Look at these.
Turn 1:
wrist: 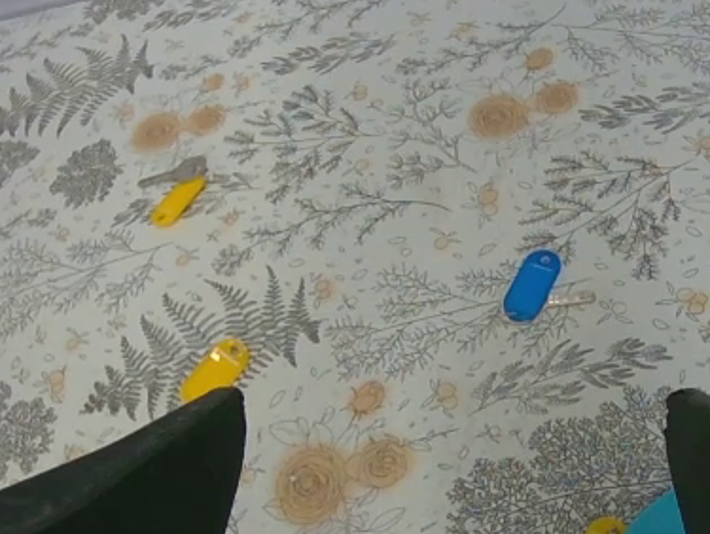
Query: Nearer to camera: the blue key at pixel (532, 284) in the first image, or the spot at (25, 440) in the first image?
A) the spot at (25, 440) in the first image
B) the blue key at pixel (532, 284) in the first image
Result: B
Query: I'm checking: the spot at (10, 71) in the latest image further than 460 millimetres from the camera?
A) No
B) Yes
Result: B
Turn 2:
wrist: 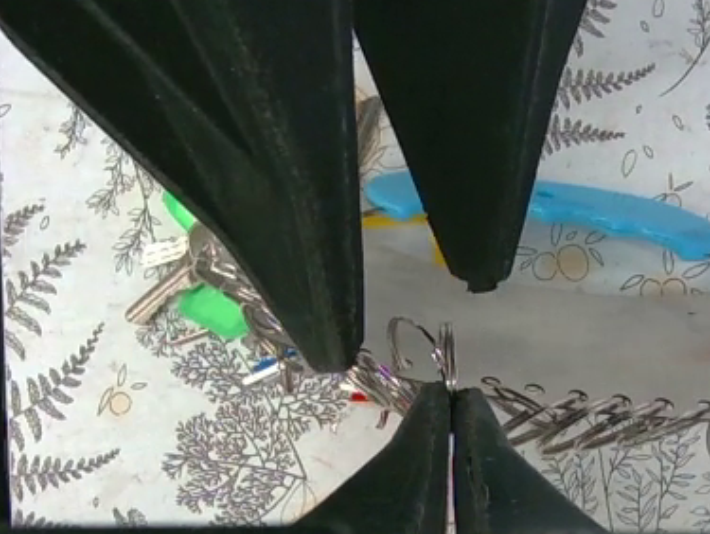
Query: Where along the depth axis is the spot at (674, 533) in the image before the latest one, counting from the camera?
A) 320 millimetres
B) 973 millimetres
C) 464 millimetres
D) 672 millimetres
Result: A
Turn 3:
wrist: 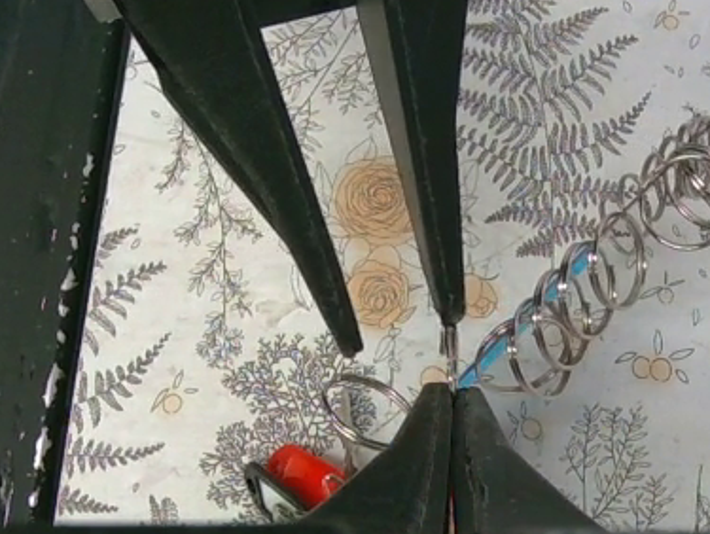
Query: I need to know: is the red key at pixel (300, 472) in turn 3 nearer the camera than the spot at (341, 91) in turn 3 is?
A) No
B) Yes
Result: B
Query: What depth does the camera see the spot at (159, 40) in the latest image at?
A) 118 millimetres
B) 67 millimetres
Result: A
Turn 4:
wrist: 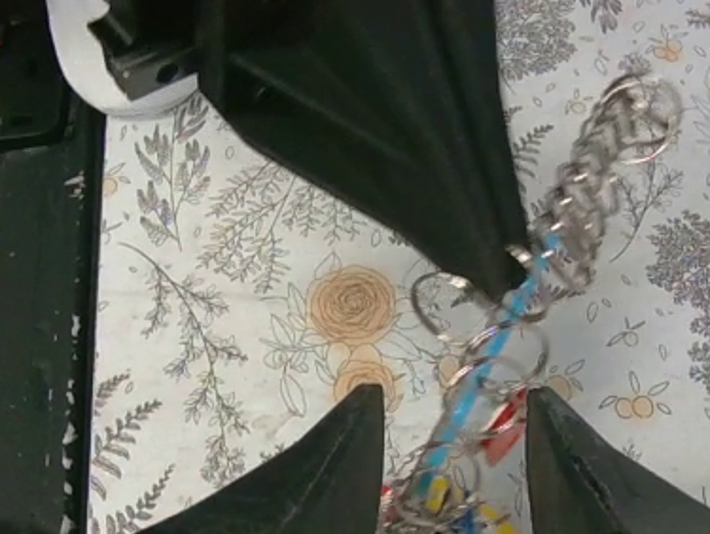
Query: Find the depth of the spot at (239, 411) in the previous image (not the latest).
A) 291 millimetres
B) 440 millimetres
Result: A
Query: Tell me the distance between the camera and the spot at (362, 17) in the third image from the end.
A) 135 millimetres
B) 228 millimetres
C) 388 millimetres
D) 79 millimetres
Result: A
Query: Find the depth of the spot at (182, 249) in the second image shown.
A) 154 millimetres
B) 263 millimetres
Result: B
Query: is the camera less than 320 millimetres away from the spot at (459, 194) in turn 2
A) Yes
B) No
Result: A
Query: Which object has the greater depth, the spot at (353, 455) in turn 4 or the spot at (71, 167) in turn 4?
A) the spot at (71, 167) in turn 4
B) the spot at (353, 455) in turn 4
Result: A
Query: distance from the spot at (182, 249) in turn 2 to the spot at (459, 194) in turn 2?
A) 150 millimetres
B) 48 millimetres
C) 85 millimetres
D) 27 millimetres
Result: A
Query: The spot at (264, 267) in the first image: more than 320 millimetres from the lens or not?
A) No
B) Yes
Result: B
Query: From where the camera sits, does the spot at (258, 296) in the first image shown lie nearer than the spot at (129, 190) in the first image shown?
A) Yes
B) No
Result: A
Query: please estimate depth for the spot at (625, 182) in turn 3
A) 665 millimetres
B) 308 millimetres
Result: B
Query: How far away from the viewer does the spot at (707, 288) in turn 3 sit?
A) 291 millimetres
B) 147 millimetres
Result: A
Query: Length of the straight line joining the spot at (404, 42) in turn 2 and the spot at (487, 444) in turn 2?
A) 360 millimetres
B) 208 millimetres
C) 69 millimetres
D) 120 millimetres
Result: C
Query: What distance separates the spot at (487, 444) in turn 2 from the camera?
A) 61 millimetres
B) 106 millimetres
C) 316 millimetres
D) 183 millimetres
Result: B
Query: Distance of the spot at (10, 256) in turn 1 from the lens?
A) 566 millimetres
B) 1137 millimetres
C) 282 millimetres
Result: A
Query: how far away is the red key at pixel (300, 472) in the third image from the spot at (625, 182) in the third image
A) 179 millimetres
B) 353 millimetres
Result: A
